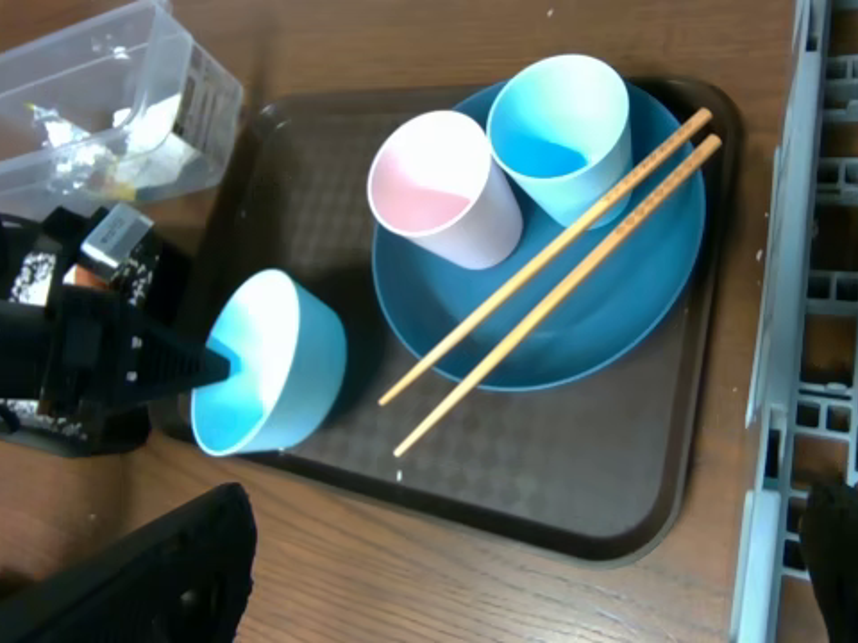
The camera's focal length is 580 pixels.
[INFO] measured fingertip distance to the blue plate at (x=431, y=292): 30 cm
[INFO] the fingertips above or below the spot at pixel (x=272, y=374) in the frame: below
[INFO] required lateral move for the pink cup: left
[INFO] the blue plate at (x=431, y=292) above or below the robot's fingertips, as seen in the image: above
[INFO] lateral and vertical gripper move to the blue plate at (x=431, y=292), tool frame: 6 cm to the left and 7 cm down
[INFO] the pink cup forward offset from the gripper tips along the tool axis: 30 cm
